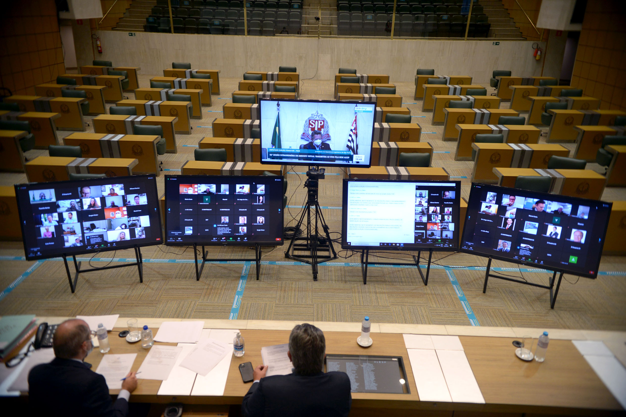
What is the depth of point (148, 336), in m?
3.055
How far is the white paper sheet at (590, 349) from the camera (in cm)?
280.7
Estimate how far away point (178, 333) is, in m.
3.209
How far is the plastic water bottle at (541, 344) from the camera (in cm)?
295.1
